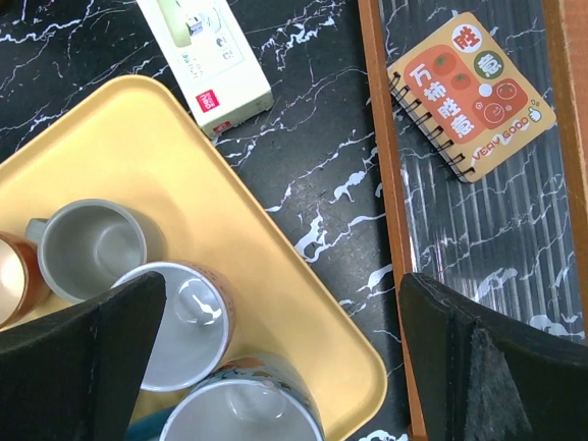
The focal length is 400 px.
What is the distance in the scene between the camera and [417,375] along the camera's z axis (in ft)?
0.417

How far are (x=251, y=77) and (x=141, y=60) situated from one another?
97 mm

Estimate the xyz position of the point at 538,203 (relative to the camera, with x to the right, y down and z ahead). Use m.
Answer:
(0.187, -0.013, 0.300)

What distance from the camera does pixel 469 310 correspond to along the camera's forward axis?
0.331ft

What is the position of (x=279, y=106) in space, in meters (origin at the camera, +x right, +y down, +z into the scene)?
(-0.011, -0.086, 0.305)

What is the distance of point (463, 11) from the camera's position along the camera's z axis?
308mm

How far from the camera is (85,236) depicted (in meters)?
0.273

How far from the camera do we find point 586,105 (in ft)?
0.473

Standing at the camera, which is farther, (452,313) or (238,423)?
(238,423)

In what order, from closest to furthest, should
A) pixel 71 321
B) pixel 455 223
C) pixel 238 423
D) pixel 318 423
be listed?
1. pixel 71 321
2. pixel 318 423
3. pixel 238 423
4. pixel 455 223

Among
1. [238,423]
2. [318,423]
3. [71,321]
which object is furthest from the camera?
[238,423]

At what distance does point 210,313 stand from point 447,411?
8.15 inches

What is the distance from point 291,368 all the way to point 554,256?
0.707 feet

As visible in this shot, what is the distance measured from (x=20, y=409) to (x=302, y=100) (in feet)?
0.890

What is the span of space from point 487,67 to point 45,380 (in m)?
0.316

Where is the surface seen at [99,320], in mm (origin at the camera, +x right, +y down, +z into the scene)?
(-48, 24, 98)

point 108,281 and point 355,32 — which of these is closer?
point 108,281

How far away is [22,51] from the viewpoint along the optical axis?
0.307 metres

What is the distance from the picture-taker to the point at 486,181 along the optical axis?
0.301 meters

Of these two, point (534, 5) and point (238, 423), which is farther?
point (534, 5)

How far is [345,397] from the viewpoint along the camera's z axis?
0.291 metres

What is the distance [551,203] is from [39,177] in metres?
0.385

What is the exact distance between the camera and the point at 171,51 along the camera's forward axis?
271 millimetres
